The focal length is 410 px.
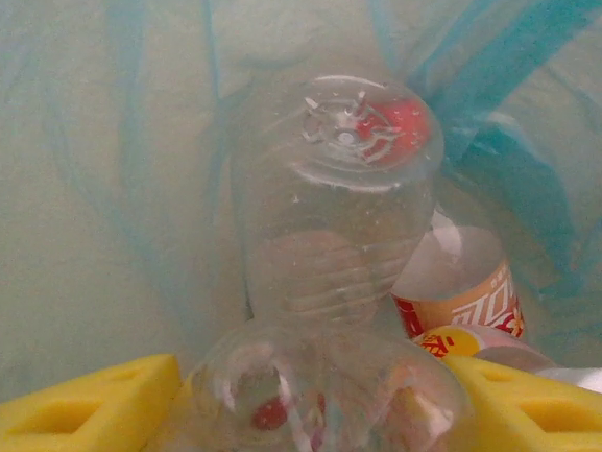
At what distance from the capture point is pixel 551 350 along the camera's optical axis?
0.307 m

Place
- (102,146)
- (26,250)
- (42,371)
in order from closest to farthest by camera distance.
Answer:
(42,371) → (26,250) → (102,146)

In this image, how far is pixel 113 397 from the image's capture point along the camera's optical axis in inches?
2.79

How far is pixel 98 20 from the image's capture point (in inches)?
11.96

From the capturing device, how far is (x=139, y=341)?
0.322m

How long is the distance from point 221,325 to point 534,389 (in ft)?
0.906

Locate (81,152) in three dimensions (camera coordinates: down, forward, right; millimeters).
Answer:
(-67, 372, -200)

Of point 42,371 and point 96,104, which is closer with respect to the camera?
point 42,371

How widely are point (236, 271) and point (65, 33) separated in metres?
0.221

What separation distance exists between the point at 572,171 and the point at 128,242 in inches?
14.80

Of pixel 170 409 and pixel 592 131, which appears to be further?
pixel 592 131

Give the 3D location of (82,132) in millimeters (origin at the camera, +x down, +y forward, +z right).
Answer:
(-87, 378, -202)

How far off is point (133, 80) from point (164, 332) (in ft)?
0.682

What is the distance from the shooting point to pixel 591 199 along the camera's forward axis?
335mm

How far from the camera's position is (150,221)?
350 millimetres

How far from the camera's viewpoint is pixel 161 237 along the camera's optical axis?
34.5 centimetres

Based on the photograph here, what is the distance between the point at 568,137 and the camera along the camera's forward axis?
32.7 centimetres

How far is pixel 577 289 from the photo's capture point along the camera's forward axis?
31.9 centimetres

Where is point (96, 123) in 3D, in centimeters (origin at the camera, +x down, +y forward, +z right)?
(-9.4, 37.4, -18.7)

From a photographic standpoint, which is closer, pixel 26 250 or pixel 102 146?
pixel 26 250

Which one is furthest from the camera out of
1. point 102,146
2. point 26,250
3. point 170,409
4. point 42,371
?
point 102,146

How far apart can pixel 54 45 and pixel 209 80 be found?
0.116 m

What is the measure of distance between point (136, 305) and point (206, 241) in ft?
0.245
